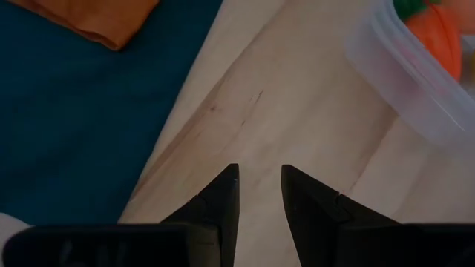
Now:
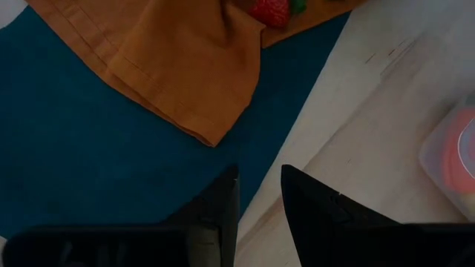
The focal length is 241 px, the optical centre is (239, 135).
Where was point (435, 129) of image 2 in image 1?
[361, 22]
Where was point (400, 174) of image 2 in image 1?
[328, 69]
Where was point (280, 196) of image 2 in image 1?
[203, 99]
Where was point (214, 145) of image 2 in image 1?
[118, 47]
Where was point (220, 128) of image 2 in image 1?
[126, 27]
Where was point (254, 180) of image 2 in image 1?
[172, 83]
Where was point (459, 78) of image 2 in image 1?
out of view
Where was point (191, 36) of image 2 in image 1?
out of view
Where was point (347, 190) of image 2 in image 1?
[275, 89]
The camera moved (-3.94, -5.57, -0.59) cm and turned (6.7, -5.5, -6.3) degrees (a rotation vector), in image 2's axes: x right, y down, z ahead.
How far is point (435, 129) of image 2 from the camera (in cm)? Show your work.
Same point in image 1: (361, 22)
Lens distortion: small
Without the rotation = (361, 22) rotated by (-6.7, 5.5, 6.3) degrees = (396, 65)
Parallax in y = 65 - 129 = -64 px
Pixels from centre = 65 - 135 = -70 px
Depth = (focal length * move down - pixels from centre * move ahead) / parallax = (241 * (-5.57) - (-70) * (-0.59)) / (-64) = (-1342.37 - 41.3) / (-64) = -1383.67 / (-64) = 21.6 cm
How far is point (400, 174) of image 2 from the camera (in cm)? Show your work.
Same point in image 1: (328, 69)
Lens distortion: small
Without the rotation = (328, 69) rotated by (-6.7, 5.5, 6.3) degrees = (358, 108)
Parallax in y = 108 - 174 = -66 px
Pixels from centre = 108 - 135 = -27 px
Depth = (focal length * move down - pixels from centre * move ahead) / parallax = (241 * (-5.57) - (-27) * (-0.59)) / (-66) = (-1342.37 - 15.93) / (-66) = -1358.3 / (-66) = 20.6 cm
